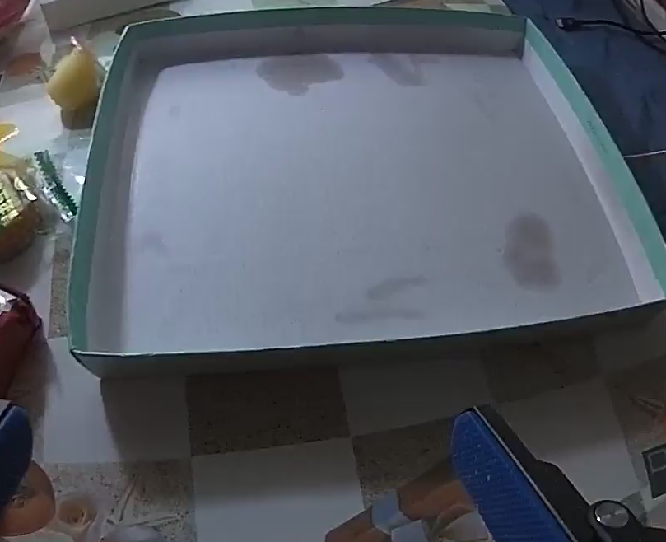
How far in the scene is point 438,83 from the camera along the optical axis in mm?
320

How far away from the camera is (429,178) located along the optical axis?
0.908ft

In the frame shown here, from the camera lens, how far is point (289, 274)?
0.786 ft

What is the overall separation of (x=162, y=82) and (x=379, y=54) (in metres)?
0.151

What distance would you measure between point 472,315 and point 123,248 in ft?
0.575

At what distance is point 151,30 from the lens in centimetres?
29.5

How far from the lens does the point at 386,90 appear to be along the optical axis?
1.022 feet

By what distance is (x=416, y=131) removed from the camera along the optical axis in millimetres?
295

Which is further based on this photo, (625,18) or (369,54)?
(625,18)

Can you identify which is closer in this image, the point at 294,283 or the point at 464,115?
the point at 294,283

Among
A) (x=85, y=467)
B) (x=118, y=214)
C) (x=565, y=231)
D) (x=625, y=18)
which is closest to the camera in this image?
(x=85, y=467)

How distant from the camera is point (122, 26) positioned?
34.1cm

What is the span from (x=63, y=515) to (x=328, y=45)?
321 millimetres

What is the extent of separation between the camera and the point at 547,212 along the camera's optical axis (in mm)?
274

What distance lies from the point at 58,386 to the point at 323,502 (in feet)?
0.421

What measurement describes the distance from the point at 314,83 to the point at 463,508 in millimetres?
257

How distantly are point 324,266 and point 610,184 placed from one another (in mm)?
185

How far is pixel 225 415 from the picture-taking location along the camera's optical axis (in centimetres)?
20.6

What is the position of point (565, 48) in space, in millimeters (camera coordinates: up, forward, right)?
(182, 368, 205)

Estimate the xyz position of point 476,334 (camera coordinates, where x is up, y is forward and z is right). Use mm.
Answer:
(-26, 202, 59)

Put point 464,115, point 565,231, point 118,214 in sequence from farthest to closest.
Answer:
point 464,115 → point 565,231 → point 118,214

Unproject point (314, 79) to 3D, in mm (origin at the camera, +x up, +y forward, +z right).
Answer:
(123, 312, -9)

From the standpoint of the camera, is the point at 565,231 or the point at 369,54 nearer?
the point at 565,231
